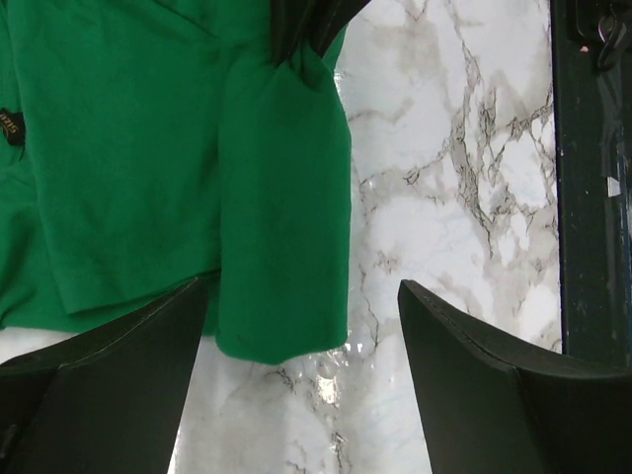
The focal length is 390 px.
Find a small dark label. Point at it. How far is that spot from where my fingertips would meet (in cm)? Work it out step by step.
Where the fingertips would meet: pixel (302, 290), depth ≈ 14.9 cm
Small dark label: pixel (12, 122), depth ≈ 19.0 cm
Ahead = object depth - fingertip depth = 19.0 - 14.9 = 4.1 cm
Right of the fingertips ≈ -14.6 cm
Down from the fingertips ≈ -7.8 cm
Straight-line distance = √(ahead² + right² + down²) = √(4.1² + (-14.6)² + (-7.8)²) = 17.1 cm
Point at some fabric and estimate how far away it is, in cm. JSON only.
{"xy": [179, 160], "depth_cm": 21.0}
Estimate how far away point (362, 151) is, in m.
0.25
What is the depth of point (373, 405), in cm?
23.7
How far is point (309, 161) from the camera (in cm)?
17.1
